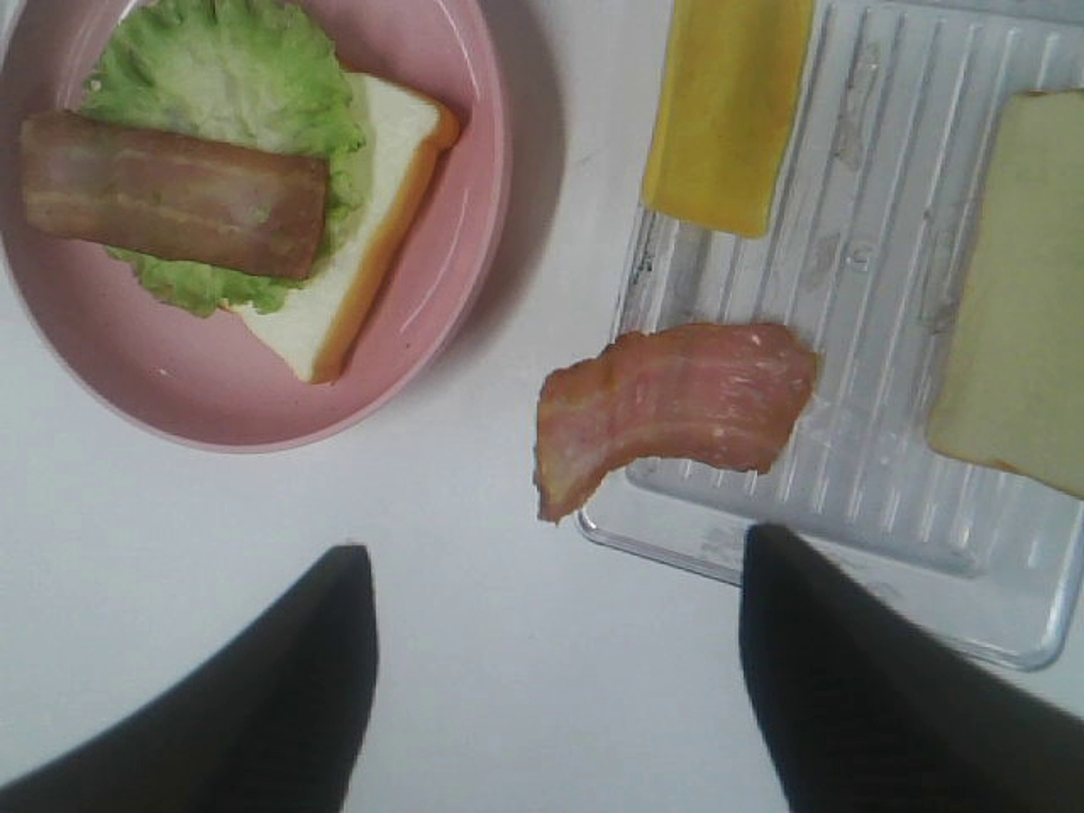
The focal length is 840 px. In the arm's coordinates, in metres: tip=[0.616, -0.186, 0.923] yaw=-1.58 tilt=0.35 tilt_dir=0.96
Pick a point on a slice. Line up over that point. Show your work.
Slice: pixel (1006, 414)
Going straight down, the gripper lands at: (673, 399)
Error right in the image ≈ 0.089 m
Error up in the image ≈ 0.006 m
Image right, in the arm's axes = (cos(yaw), sin(yaw)) = (cos(-1.58), sin(-1.58)) = (-0.009, -1.000)
Image up, in the arm's axes = (-sin(yaw), cos(yaw)) = (1.000, -0.009)
Move = error right × image right + error up × image up = 0.089 × (-0.009, -1.000) + 0.006 × (1.000, -0.009) = (0.005, -0.089) m
Target = tip + move = (0.616, -0.186) + (0.005, -0.089) = (0.621, -0.275) m
Length of the move = √(0.005² + (-0.089)²) = 0.089 m
Already lined up (within 0.02 m)? 0.089 ≥ 0.02, so no
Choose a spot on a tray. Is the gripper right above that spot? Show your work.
Tray: pixel (969, 549)
Going straight down, the gripper lands at: (673, 399)
Error right in the image ≈ 0.092 m
Error up in the image ≈ -0.046 m
Image right, in the arm's axes = (cos(yaw), sin(yaw)) = (cos(-1.58), sin(-1.58)) = (-0.009, -1.000)
Image up, in the arm's axes = (-sin(yaw), cos(yaw)) = (1.000, -0.009)
Move = error right × image right + error up × image up = 0.092 × (-0.009, -1.000) + (-0.046) × (1.000, -0.009) = (-0.047, -0.092) m
Target = tip + move = (0.616, -0.186) + (-0.047, -0.092) = (0.569, -0.278) m
Length of the move = √((-0.047)² + (-0.092)²) = 0.103 m
Lined up (within 0.02 m)? 0.103 ≥ 0.02, so no
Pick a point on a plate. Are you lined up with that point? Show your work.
Plate: pixel (197, 381)
Going straight down, the gripper lands at: (673, 399)
Error right in the image ≈ -0.183 m
Error up in the image ≈ -0.007 m (measured parallel to the ground, though from here the point appears above the landing spot)
Image right, in the arm's axes = (cos(yaw), sin(yaw)) = (cos(-1.58), sin(-1.58)) = (-0.009, -1.000)
Image up, in the arm's axes = (-sin(yaw), cos(yaw)) = (1.000, -0.009)
Move = error right × image right + error up × image up = -0.183 × (-0.009, -1.000) + (-0.007) × (1.000, -0.009) = (-0.005, 0.183) m
Target = tip + move = (0.616, -0.186) + (-0.005, 0.183) = (0.611, -0.003) m
Length of the move = √((-0.005)² + 0.183²) = 0.183 m
Lined up (within 0.02 m)? 0.183 ≥ 0.02, so no
